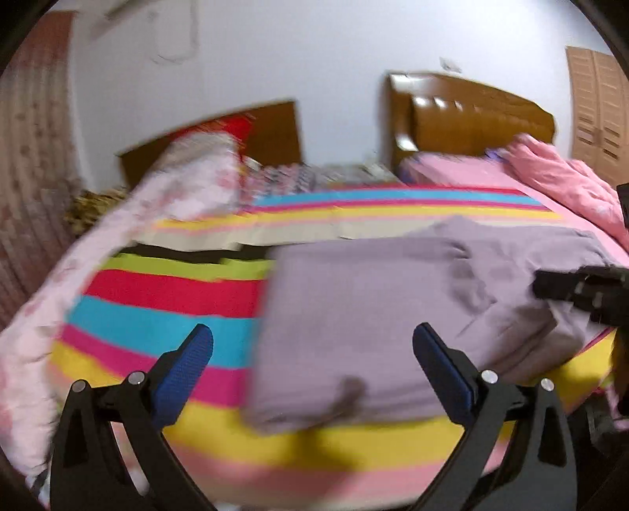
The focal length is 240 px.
<question>Distance from camera: which is greater, the purple pants at (354,314) or the point at (196,353)?</question>
<answer>purple pants at (354,314)</answer>
<question>I'm trying to tell which is farther from the camera, the bed at (165,298) or the point at (240,188).</question>
<answer>point at (240,188)</answer>
<question>Find which of the point at (387,216) and the point at (141,97) lies farther from the camera.</question>
<answer>point at (141,97)</answer>
<question>The point at (252,443): more than 0.061 m from the lens or not? (yes/no)</question>
<answer>yes</answer>
<question>Estimate depth: the point at (216,409). Give it in metres. Roughly is fine. Leave out the unit.</question>
<answer>0.16</answer>
<question>what is distance of the point at (300,252) to the camera
Give it in metres. Roughly is fine. Leave out the unit.</question>
<answer>0.26</answer>
